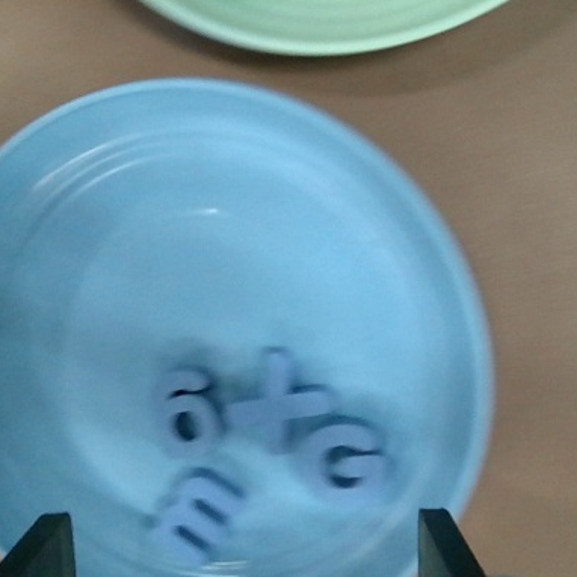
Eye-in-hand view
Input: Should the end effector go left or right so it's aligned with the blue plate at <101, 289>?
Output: left
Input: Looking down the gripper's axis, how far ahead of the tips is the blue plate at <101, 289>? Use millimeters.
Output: 66
